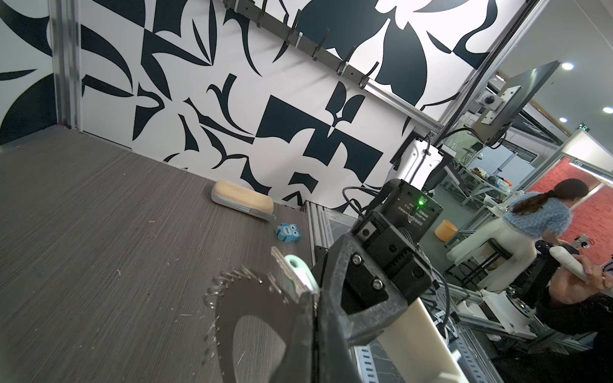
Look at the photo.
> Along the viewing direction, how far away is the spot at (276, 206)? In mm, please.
728 millimetres
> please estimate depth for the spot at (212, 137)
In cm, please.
67.8 centimetres
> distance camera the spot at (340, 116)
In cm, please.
67.0 centimetres
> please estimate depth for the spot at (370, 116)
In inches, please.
26.6 inches
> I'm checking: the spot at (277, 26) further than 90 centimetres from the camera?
No
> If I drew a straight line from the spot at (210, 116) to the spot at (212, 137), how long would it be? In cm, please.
6.2 centimetres
